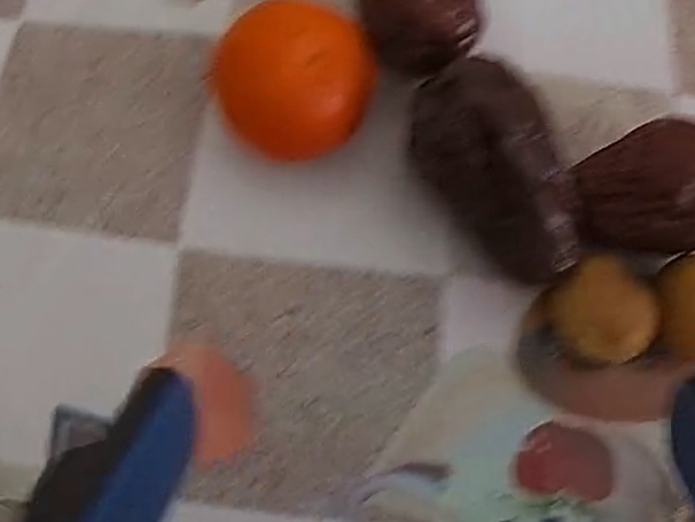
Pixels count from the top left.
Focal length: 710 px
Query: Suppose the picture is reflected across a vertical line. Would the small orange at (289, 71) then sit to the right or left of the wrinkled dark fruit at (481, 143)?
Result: right
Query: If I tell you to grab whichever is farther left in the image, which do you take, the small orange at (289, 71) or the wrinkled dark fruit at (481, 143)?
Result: the small orange
